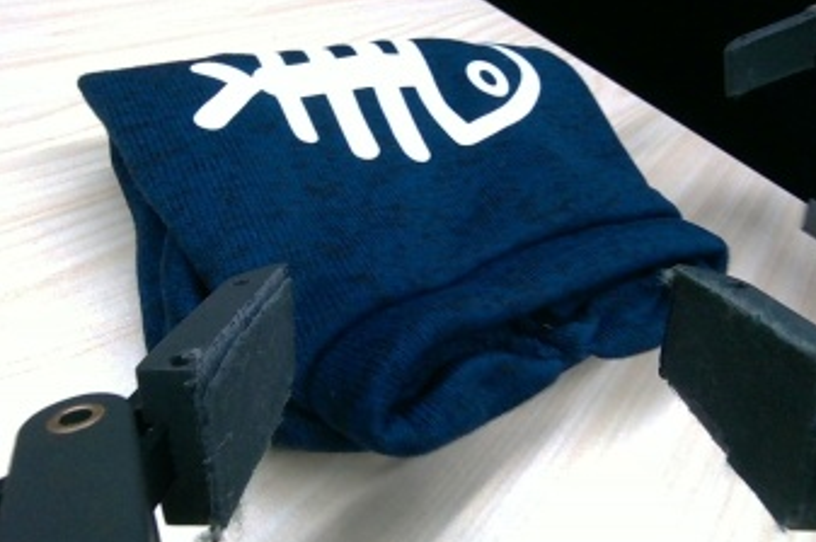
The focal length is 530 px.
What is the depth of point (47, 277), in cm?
16.3
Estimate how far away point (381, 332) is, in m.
0.13
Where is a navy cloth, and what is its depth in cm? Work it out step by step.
Position in the image: (405, 165)
Edges: (139, 279), (669, 205)
Span in pixels = √((669 − 139)² + (279 − 205)²) = 535 px
Actual span ≈ 18.9 cm
Distance = focal length × actual span ÷ span in pixels = 530 × 18.9 ÷ 535 = 18.7 cm
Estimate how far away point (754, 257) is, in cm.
28.7
